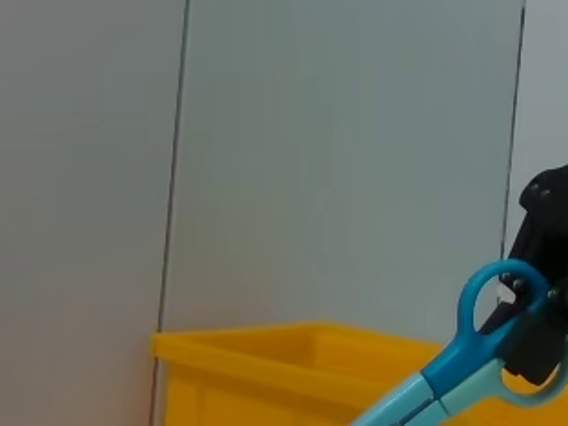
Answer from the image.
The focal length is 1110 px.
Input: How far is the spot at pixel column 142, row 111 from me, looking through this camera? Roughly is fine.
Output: 22 inches
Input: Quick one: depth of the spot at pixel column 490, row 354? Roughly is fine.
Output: 14 inches
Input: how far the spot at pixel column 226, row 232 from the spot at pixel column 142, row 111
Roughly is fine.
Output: 4 inches
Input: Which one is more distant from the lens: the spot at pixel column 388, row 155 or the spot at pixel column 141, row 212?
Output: The spot at pixel column 388, row 155
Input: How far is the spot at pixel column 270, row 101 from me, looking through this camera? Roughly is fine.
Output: 26 inches
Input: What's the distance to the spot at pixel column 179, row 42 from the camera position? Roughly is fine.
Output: 23 inches
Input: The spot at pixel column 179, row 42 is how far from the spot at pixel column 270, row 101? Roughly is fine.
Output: 3 inches
